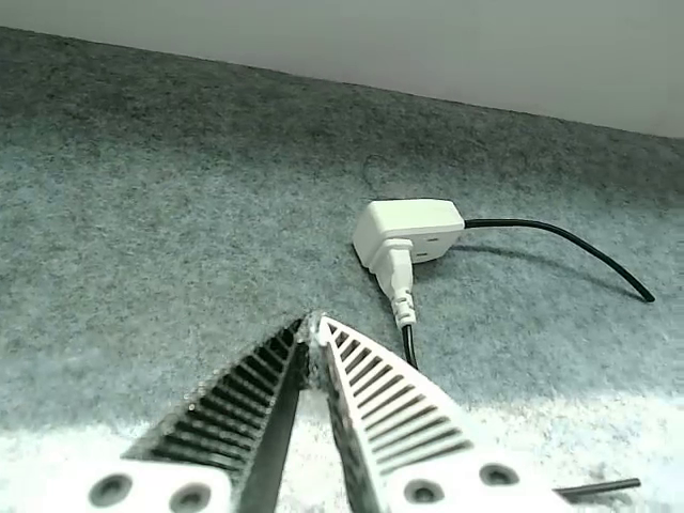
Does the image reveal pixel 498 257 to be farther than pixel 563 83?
No

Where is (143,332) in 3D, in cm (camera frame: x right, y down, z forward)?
(-7.4, 2.8, 18.0)

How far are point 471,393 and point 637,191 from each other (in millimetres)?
241

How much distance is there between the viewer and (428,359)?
0.681 feet

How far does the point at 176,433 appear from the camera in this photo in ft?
0.27

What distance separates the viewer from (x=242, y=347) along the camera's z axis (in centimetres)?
18.7

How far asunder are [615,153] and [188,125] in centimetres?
31.7

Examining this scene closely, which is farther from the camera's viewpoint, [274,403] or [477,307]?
[477,307]

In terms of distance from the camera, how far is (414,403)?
94 millimetres

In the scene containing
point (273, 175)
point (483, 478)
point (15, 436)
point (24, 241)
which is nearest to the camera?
point (483, 478)

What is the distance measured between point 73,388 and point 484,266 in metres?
0.19

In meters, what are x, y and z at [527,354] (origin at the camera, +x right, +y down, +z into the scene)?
(0.086, 0.045, 0.225)

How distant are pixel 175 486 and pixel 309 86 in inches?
11.28

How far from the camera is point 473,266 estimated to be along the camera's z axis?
0.25 metres

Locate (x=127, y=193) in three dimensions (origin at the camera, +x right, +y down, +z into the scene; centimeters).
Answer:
(-9.7, -2.9, 21.9)

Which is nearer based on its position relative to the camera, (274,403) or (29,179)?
(274,403)

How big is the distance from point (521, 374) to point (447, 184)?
4.86 inches

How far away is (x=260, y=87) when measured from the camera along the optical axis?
30.0 cm

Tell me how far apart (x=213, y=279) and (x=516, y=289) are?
0.15m

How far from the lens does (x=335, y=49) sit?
314 mm

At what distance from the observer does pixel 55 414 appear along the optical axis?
0.15 meters

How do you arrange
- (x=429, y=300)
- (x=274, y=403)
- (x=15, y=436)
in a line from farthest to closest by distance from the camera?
(x=429, y=300) → (x=15, y=436) → (x=274, y=403)

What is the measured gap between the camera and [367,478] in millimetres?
79
